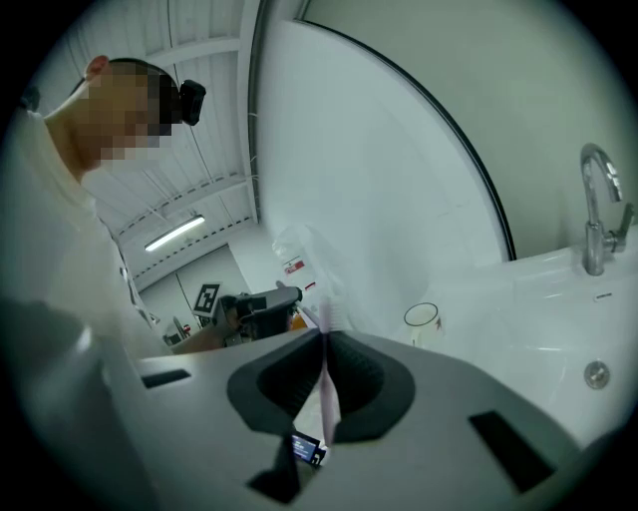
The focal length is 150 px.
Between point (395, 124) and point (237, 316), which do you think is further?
point (395, 124)

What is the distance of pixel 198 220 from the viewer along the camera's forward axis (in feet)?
6.994

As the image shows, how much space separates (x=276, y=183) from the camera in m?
1.614

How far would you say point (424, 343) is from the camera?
251 millimetres

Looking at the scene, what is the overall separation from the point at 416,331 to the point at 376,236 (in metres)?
0.500

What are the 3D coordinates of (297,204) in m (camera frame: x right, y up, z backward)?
(-0.225, 0.454, -1.347)

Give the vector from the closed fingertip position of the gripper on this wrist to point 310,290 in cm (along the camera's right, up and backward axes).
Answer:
(-9.1, -27.3, -117.2)

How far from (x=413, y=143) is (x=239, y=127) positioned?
181.9cm

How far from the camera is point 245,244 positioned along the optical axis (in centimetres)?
381.5

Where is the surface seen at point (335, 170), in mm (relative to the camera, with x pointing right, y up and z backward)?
(70, 432, -725)

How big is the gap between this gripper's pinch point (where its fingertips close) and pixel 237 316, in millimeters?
185

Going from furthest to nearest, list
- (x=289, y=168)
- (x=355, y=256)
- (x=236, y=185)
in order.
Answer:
(x=236, y=185) > (x=289, y=168) > (x=355, y=256)

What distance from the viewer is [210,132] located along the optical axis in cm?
125.0

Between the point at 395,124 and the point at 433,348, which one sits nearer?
the point at 433,348

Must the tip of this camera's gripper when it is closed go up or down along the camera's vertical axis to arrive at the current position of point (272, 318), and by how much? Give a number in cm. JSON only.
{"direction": "down", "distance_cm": 5.3}

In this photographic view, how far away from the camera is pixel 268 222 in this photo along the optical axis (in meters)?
3.012

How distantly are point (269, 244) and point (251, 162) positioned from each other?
2.316m

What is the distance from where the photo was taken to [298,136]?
0.842 metres

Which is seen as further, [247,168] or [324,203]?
[247,168]

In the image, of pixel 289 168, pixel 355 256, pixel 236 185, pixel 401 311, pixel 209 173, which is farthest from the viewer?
pixel 236 185

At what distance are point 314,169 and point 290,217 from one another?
87.8cm

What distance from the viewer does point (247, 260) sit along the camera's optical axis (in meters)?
3.745

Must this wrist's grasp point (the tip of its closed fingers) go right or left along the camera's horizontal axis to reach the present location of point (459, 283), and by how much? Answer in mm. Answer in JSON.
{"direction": "right", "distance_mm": 453}

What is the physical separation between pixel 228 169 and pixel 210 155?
1.427 ft

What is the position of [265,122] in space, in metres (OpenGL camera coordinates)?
(-0.548, 1.278, -1.148)

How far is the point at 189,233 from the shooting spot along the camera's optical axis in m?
2.906

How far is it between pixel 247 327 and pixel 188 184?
2702mm
